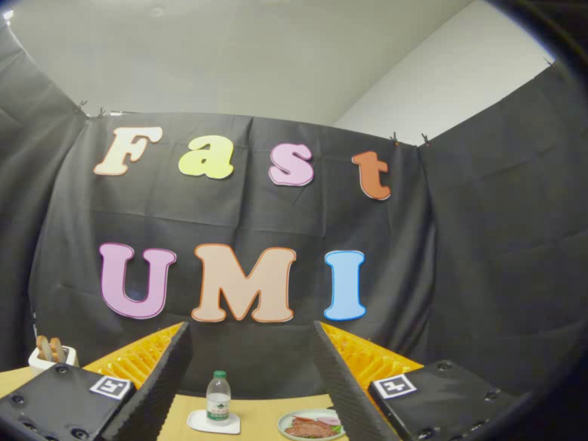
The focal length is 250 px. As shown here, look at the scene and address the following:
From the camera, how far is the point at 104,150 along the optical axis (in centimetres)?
93.7

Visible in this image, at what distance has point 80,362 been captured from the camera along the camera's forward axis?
0.527 m

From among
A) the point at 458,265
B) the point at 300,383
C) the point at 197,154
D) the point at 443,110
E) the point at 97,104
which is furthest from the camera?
the point at 97,104

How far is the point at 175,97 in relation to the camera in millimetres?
2263

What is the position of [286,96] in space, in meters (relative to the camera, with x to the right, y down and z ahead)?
(-0.036, -1.584, 2.445)

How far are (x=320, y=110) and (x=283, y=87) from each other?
589 mm

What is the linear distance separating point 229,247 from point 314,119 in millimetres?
2568

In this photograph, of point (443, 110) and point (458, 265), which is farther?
point (443, 110)

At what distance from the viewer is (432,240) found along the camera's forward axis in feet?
3.438

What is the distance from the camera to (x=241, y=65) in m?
1.949

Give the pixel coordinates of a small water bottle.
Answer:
(218,397)

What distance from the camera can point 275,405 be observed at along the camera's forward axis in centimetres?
61.2

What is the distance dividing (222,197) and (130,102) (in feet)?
8.306

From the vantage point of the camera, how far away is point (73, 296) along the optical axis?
640 mm

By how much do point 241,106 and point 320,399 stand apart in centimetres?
303.8

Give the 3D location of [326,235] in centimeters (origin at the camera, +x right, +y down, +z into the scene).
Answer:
(13.3, 6.9, 99.8)

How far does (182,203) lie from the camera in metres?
0.916

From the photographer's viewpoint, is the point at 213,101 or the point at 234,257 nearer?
the point at 234,257
